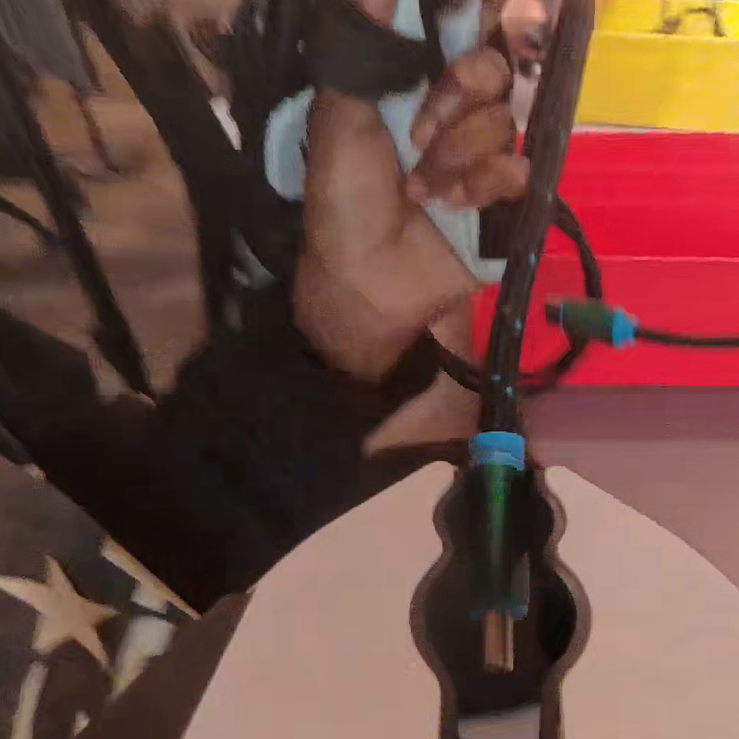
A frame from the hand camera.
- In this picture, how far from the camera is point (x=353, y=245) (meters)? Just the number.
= 0.301
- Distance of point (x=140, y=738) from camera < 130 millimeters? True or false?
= True.
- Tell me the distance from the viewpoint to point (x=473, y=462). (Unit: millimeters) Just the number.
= 132
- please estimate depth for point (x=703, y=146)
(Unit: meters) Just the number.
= 0.604
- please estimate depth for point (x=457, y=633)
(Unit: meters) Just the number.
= 0.322
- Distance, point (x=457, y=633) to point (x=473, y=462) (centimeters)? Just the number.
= 21.7
